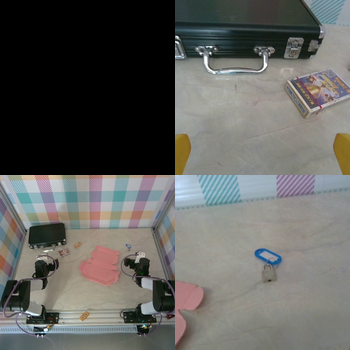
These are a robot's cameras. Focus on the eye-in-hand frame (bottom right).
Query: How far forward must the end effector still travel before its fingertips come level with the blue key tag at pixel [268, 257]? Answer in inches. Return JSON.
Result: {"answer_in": 7.5}
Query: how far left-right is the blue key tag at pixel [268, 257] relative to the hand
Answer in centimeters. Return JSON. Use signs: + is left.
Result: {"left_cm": -1.2}
